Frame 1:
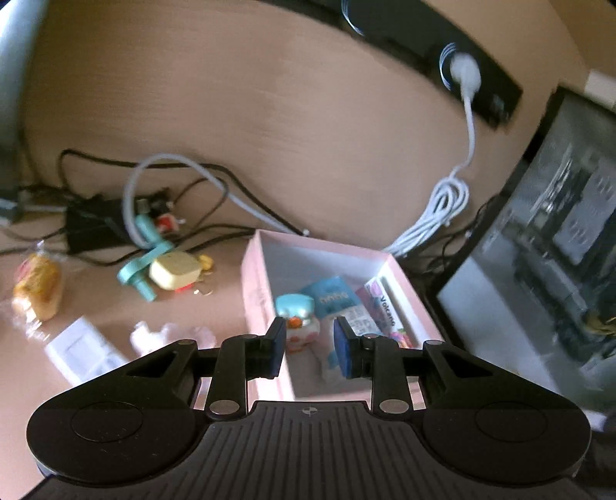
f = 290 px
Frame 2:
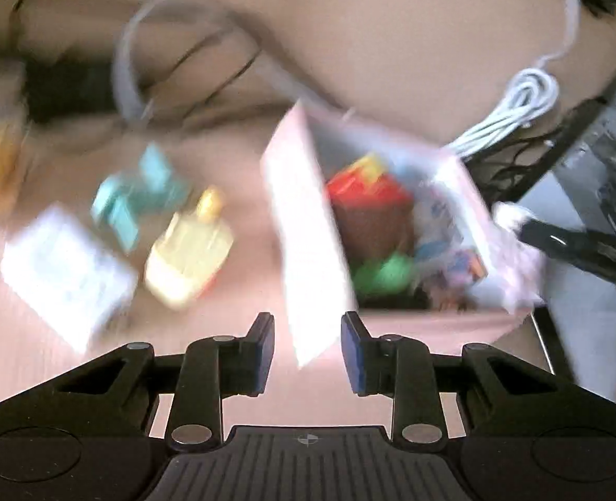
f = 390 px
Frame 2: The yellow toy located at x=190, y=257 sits 22.8 centimeters from the camera.
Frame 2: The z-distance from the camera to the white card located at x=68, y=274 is 19.3 centimeters.
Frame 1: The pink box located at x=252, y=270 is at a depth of 30.4 centimeters.
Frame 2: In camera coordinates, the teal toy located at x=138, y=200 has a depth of 23.8 centimeters.
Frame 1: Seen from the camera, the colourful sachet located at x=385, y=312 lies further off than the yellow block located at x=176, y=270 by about 7.3 centimeters.
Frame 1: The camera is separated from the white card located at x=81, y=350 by 17.5 centimeters.
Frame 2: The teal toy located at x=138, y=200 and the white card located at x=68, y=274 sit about 6.9 centimeters from each other.
